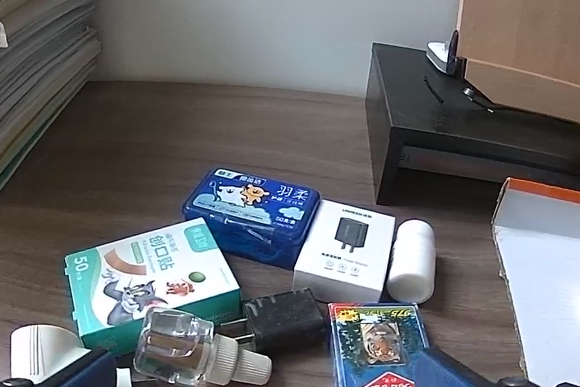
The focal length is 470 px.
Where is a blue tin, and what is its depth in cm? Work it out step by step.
Pixel: (252, 208)
Edge pixels: (185, 200), (308, 231)
Apparent span = √((308 - 185)² + (231 - 200)²) = 127 px
True span ≈ 8.9 cm
Distance = focal length · true span / apparent span = 470 · 8.9 / 127 = 32.9 cm
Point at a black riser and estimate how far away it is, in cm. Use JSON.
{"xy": [520, 151], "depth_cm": 32.5}
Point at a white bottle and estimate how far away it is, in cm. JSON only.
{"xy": [412, 260], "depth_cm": 29.7}
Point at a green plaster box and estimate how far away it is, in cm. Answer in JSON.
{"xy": [151, 285], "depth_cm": 27.2}
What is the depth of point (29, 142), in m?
0.430
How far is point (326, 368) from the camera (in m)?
0.271
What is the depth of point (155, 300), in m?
0.265
